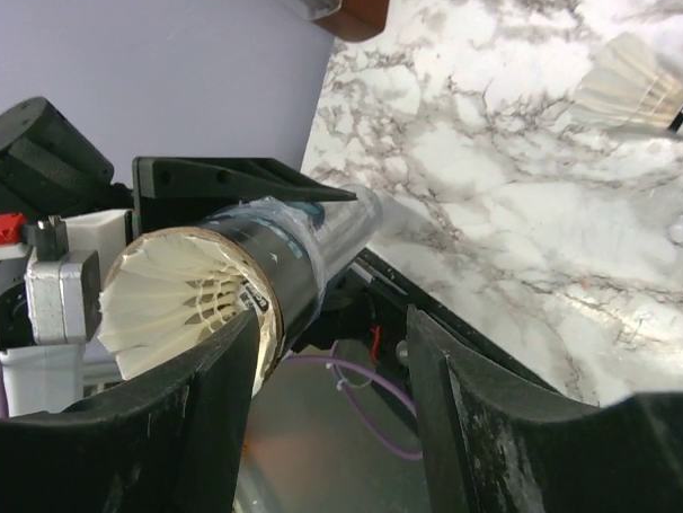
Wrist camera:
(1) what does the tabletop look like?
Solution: it's a white surface with a grey marble pattern.
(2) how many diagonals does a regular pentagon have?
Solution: a regular pentagon has five diagonals.
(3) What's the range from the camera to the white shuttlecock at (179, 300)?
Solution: 0.162 m
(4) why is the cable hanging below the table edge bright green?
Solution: it's not green, it's purple.
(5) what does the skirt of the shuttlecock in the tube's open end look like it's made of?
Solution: it looks like it's made of white feathers.
